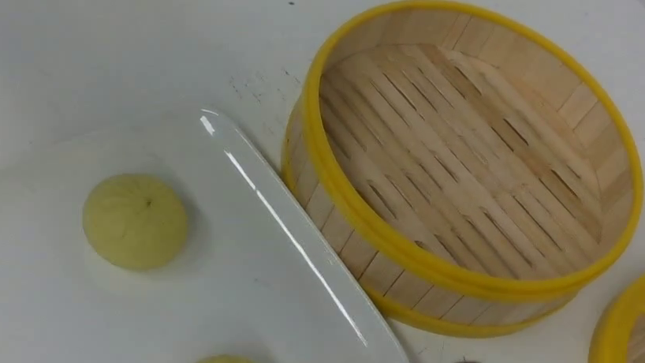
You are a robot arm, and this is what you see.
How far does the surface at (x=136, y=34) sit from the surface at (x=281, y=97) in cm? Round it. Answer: around 11 centimetres
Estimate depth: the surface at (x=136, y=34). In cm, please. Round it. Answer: around 50 centimetres
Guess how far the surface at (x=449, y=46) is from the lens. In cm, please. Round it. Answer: around 53 centimetres
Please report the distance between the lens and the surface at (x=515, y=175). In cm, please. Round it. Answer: around 48 centimetres
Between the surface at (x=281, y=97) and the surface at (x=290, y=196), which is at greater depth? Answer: the surface at (x=281, y=97)
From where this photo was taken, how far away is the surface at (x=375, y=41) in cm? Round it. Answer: around 50 centimetres
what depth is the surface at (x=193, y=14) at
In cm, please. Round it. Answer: around 53 centimetres
